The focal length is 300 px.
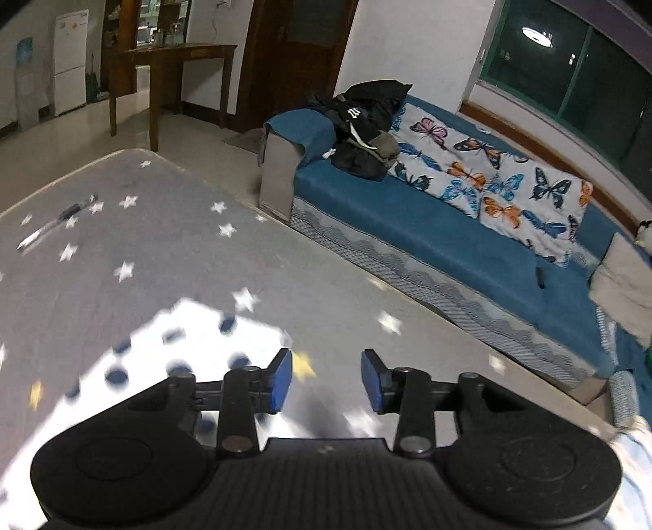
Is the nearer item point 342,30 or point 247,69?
point 342,30

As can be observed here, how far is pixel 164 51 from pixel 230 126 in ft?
3.170

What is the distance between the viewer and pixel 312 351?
25.8 centimetres

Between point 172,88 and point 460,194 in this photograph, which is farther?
point 172,88

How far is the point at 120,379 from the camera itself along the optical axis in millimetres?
194

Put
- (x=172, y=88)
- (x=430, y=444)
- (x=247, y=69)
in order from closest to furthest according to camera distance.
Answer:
(x=430, y=444)
(x=247, y=69)
(x=172, y=88)

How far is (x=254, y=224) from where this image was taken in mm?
361

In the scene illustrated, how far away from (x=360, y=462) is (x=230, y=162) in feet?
6.943

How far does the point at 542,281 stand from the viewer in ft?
3.556

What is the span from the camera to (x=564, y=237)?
1.196 metres

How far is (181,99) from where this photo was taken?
2376 millimetres

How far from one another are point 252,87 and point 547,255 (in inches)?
92.64

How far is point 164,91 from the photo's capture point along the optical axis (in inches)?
85.30

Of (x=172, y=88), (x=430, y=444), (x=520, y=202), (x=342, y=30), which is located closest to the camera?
(x=430, y=444)

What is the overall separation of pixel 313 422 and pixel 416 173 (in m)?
1.353

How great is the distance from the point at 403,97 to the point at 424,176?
0.495 m

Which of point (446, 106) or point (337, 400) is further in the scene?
point (446, 106)

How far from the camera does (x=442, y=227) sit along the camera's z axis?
114.3 centimetres

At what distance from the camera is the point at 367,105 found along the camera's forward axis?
142.4cm

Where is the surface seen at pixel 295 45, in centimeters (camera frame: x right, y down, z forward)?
(-21.3, -176.2, 173.6)

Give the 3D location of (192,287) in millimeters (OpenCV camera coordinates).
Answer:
(-127, 3, 276)

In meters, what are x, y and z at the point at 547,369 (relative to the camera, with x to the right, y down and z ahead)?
(0.956, 0.370, 1.015)

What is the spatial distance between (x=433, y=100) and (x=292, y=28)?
1234 millimetres
